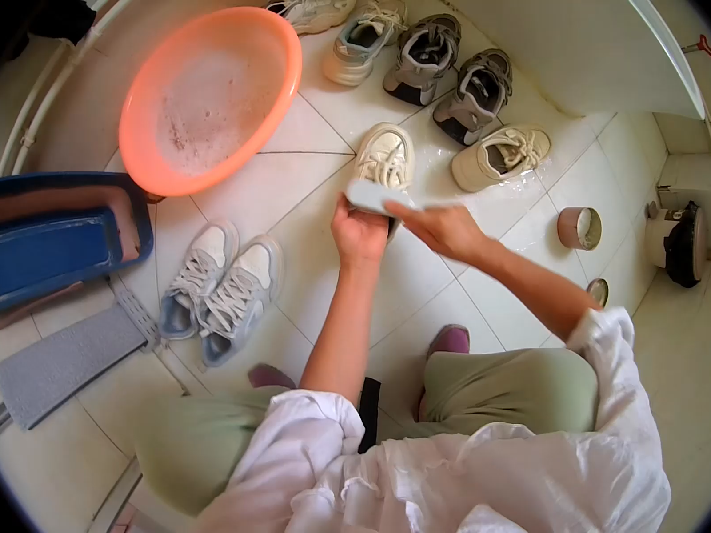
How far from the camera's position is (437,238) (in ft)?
1.130

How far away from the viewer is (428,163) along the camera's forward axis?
466 millimetres

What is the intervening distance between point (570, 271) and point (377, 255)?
0.518m

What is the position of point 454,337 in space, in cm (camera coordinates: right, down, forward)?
(19.1, 13.8, 49.4)

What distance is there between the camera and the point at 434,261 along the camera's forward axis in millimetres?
513

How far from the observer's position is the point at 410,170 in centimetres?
43.6

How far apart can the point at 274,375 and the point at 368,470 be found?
352 millimetres

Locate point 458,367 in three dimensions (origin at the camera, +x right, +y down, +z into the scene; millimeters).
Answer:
(144, 142, 345)

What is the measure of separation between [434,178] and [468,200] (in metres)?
0.081

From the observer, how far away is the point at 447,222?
0.339m

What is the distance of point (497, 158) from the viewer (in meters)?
0.422

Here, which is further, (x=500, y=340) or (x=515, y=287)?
(x=500, y=340)

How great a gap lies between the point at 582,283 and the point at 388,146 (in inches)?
23.39

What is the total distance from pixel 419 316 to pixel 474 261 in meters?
0.207

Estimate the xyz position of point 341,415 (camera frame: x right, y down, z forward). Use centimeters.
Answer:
(-1.7, 16.2, 26.6)

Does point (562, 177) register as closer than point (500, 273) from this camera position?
No

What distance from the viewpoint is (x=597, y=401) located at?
0.132 m

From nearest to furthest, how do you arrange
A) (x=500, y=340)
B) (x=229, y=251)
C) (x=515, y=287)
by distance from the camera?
1. (x=515, y=287)
2. (x=229, y=251)
3. (x=500, y=340)

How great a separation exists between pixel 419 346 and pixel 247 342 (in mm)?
347

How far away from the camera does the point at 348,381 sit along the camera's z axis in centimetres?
31.8

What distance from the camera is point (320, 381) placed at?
0.314 metres

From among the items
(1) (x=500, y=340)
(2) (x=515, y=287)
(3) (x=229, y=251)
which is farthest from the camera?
(1) (x=500, y=340)
